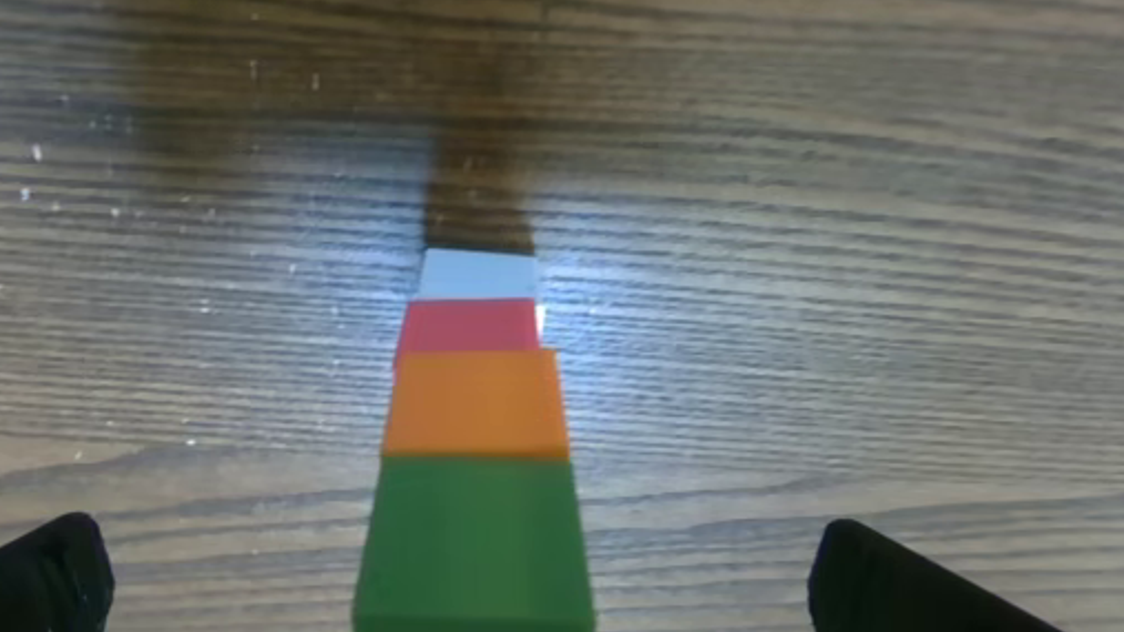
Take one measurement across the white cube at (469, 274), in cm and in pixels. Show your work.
True span ≈ 2.6 cm
Edge pixels: (420, 274), (537, 274)
Span in pixels = 537 − 420 = 117 px
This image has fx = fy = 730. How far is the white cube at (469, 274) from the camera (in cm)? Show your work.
Distance from the camera = focal length × true span / span in pixels = 730 × 2.6 / 117 = 16.2 cm
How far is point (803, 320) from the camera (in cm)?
17.3
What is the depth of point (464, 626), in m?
0.078
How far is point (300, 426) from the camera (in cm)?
19.2
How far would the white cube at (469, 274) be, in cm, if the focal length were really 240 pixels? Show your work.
Distance from the camera = focal length × true span / span in pixels = 240 × 2.6 / 117 = 5.3 cm
